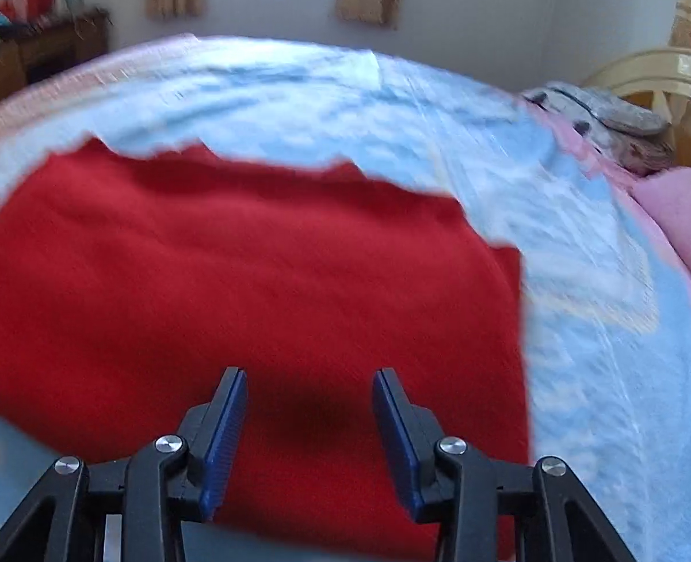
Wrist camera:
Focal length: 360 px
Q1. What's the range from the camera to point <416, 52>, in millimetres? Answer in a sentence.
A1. The photo places point <416, 52> at a depth of 1695 mm.

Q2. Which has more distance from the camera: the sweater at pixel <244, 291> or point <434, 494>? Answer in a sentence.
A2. When point <434, 494> and the sweater at pixel <244, 291> are compared by camera distance, the farther is the sweater at pixel <244, 291>.

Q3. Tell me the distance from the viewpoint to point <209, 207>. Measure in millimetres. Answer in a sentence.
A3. In this image, the depth of point <209, 207> is roughly 219 mm.

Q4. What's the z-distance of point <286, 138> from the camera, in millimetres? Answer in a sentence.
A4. Point <286, 138> lies at roughly 356 mm from the camera.

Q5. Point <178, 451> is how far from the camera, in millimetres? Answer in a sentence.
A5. Relative to the camera, point <178, 451> sits at a depth of 68 mm.

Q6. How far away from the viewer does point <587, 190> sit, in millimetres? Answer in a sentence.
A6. Along the camera's viewing axis, point <587, 190> is 457 mm out.

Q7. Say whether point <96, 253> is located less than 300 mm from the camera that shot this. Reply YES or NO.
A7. YES

